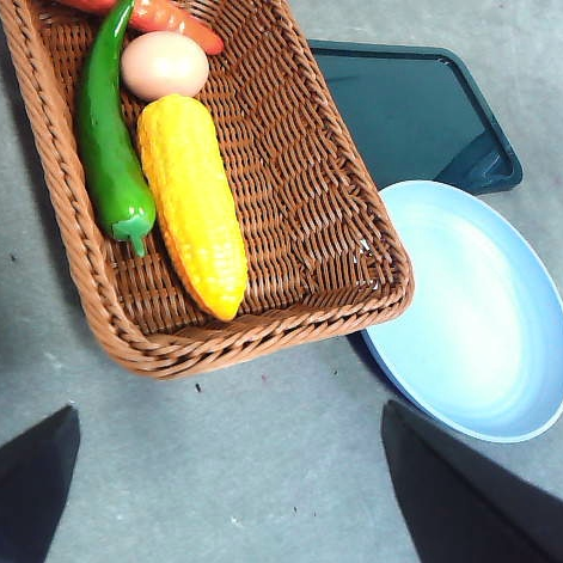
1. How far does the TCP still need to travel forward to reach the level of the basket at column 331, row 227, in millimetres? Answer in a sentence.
The basket at column 331, row 227 lies ahead of the gripper tips, along the gripper axis, by 243 millimetres.
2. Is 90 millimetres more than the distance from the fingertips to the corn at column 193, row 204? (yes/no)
No.
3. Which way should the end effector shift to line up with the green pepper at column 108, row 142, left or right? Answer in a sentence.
To bring the tool in line with the green pepper at column 108, row 142, nudge it left.
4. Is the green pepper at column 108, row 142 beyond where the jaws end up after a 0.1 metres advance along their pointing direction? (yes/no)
Yes.
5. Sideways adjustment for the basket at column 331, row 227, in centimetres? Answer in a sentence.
Lining my fingers up with the basket at column 331, row 227 takes a sideways move of 6 centimetres right.
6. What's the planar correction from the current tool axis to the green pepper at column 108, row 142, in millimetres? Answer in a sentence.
To center the green pepper at column 108, row 142 on the tool axis, the gripper moves 72 millimetres left and 40 millimetres up.
